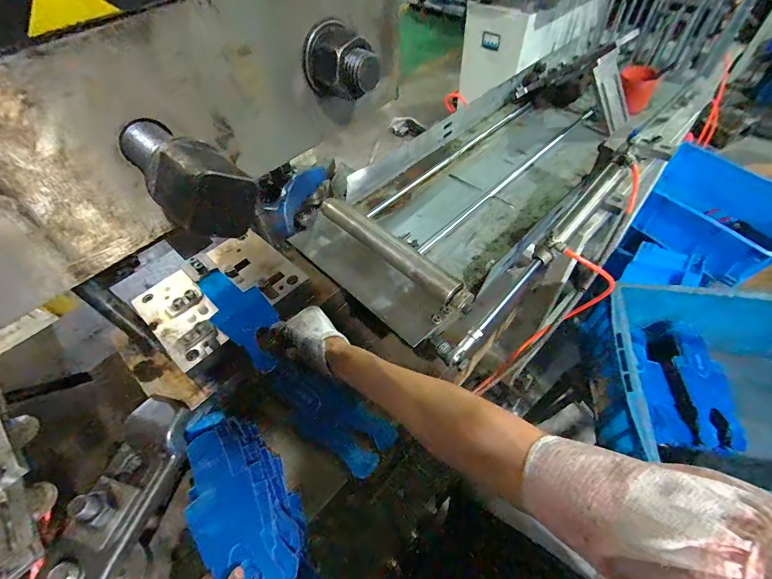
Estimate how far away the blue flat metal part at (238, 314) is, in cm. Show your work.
Edge pixels: (198, 282), (277, 362)
Physical span ≈ 15.1 cm
Span in the image = √((277 - 198)² + (362 - 282)²) = 112 px
Focal length ≈ 360 px
Distance from the camera = focal length × physical span / span in the image = 360 × 15.1 / 112 = 48.5 cm
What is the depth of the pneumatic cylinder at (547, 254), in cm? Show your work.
Edge pixels: (634, 159), (440, 356)
Physical span ≈ 38.3 cm
Span in the image = √((634 - 440)² + (356 - 159)²) = 276 px
Distance from the camera = focal length × physical span / span in the image = 360 × 38.3 / 276 = 50.0 cm
